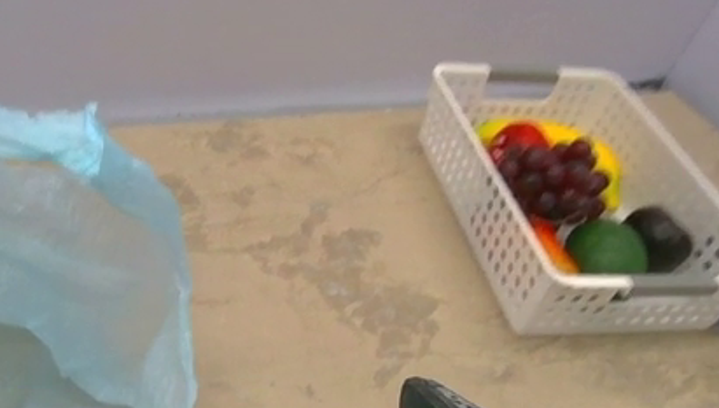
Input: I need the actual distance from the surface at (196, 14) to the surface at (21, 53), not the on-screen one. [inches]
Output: Around 7 inches.
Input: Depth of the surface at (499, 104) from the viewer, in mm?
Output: Its depth is about 834 millimeters.
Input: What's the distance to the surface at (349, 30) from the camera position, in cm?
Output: Looks like 80 centimeters.
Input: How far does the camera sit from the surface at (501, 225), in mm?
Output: Looks like 671 millimeters.
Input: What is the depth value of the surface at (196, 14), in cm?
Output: Approximately 72 centimeters.
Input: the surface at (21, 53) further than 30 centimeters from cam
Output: yes
